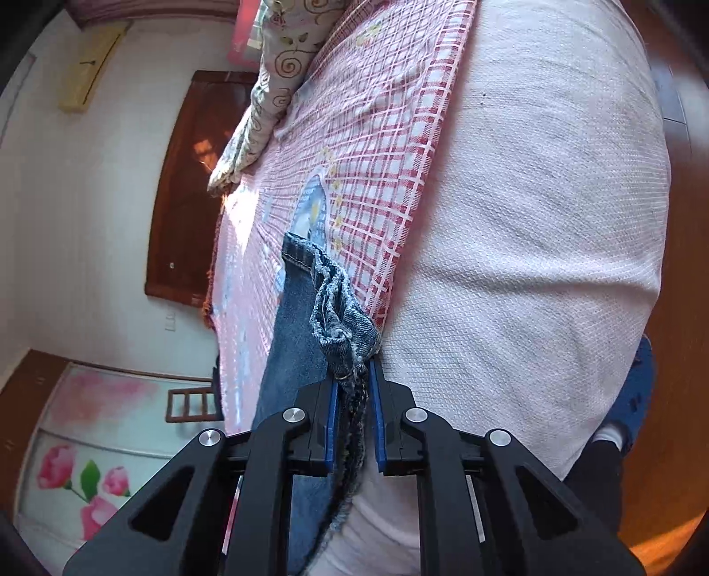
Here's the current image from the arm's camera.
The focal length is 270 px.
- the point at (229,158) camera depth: 1093 mm
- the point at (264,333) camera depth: 324 mm
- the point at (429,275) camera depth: 110 mm
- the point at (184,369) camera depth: 1991 mm
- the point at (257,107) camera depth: 500 mm
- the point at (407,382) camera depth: 116 mm
